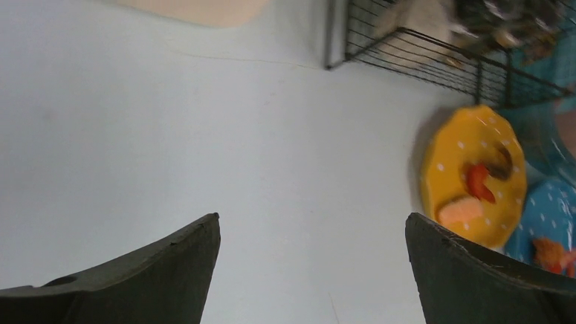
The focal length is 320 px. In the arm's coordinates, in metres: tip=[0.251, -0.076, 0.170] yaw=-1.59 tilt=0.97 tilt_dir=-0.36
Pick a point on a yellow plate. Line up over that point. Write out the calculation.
Yellow plate: pixel (467, 139)
Where the gripper would land: (236, 201)
Gap right in the picture ≈ 0.302 m
Gap up in the picture ≈ 0.075 m
Picture right, in the arm's axes = (cos(yaw), sin(yaw)) = (cos(-1.59), sin(-1.59)) = (-0.019, -1.000)
Picture up, in the arm's axes = (-sin(yaw), cos(yaw)) = (1.000, -0.019)
Move = gap right × picture right + gap up × picture up = 0.302 × (-0.019, -1.000) + 0.075 × (1.000, -0.019) = (0.069, -0.303) m
Target = tip + move = (0.251, -0.076) + (0.069, -0.303) = (0.320, -0.379) m
Distance to move = √(0.069² + (-0.303)²) = 0.311 m
Lined up before the move (within 0.02 m)? 0.311 ≥ 0.02, so no
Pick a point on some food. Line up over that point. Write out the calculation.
Food: pixel (464, 209)
Where the gripper would land: (236, 201)
Gap right in the picture ≈ 0.287 m
Gap up in the picture ≈ -0.017 m
Picture right, in the arm's axes = (cos(yaw), sin(yaw)) = (cos(-1.59), sin(-1.59)) = (-0.019, -1.000)
Picture up, in the arm's axes = (-sin(yaw), cos(yaw)) = (1.000, -0.019)
Move = gap right × picture right + gap up × picture up = 0.287 × (-0.019, -1.000) + (-0.017) × (1.000, -0.019) = (-0.022, -0.287) m
Target = tip + move = (0.251, -0.076) + (-0.022, -0.287) = (0.229, -0.363) m
Distance to move = √((-0.022)² + (-0.287)²) = 0.288 m
Lined up before the move (within 0.02 m)? 0.288 ≥ 0.02, so no
